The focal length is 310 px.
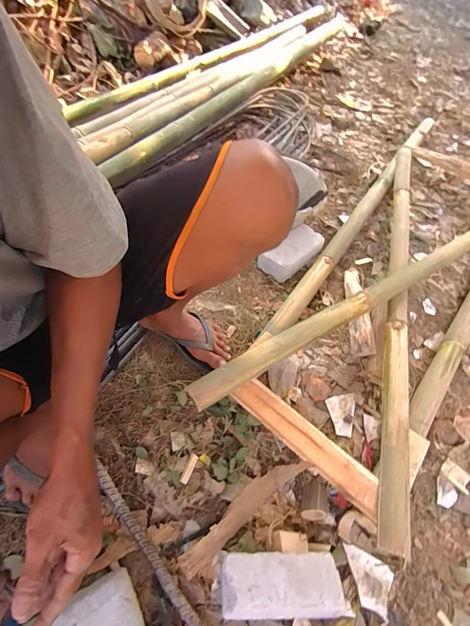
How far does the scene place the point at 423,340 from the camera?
2.933ft

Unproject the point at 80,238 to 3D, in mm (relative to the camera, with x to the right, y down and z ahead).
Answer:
(-112, -53, 223)

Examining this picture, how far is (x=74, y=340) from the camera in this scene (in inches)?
12.79

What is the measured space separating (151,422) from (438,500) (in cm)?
62.5

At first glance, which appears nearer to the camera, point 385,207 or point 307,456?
point 307,456

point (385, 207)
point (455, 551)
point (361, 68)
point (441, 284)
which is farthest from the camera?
point (361, 68)

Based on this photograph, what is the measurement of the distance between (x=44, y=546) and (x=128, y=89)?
163.8cm

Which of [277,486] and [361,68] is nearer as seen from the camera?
[277,486]

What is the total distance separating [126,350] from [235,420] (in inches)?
12.31

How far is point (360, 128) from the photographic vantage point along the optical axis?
5.575ft

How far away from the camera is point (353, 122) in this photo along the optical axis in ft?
5.665

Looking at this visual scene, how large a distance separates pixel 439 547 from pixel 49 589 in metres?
0.677

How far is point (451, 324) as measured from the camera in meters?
0.934

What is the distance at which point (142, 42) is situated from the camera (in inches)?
58.79

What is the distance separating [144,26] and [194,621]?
7.296ft

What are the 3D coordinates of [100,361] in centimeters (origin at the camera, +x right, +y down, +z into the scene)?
(-14.7, 5.3, 32.9)

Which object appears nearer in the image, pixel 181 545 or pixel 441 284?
pixel 181 545

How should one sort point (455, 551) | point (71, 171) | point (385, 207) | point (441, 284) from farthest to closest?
point (385, 207) > point (441, 284) > point (455, 551) > point (71, 171)

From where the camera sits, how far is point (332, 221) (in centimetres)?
118.7

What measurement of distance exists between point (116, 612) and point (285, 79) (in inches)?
93.26

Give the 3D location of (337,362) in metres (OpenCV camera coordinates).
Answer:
(0.265, 0.133, 0.816)

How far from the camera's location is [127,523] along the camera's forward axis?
51.5 centimetres

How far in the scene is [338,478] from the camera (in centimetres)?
56.5
